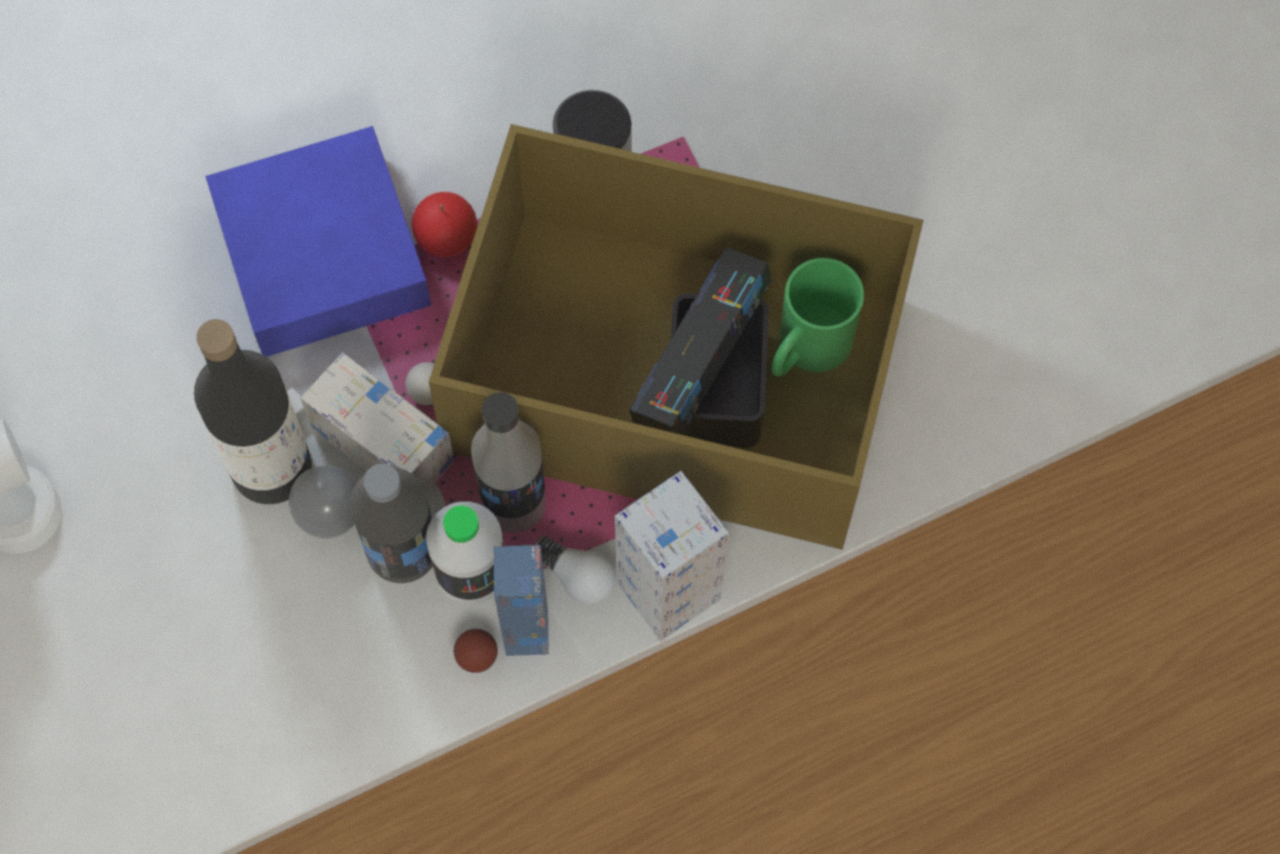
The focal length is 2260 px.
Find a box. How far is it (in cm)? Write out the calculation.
Location: (701, 343)
Edge pixels: (677, 329), (726, 358)
Span in the image = √((726 − 677)² + (358 − 329)²) = 57 px
Real span ≈ 5.2 cm
Distance = focal length × real span / span in the image = 2260 × 5.2 / 57 = 206.2 cm
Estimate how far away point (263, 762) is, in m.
1.994
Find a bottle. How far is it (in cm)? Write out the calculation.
Location: (249, 416)
Edge pixels: (207, 429), (286, 391)
Span in the image = √((286 − 207)² + (429 − 391)²) = 88 px
Real span ≈ 7.4 cm
Distance = focal length × real span / span in the image = 2260 × 7.4 / 88 = 190.0 cm
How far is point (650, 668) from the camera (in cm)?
281.4
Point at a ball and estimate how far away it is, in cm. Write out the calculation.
Location: (322, 501)
Edge pixels: (320, 537), (324, 465)
Span in the image = √((324 − 320)² + (537 − 465)²) = 72 px
Real span ≈ 6.5 cm
Distance = focal length × real span / span in the image = 2260 × 6.5 / 72 = 204.0 cm
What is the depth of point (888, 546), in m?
2.873
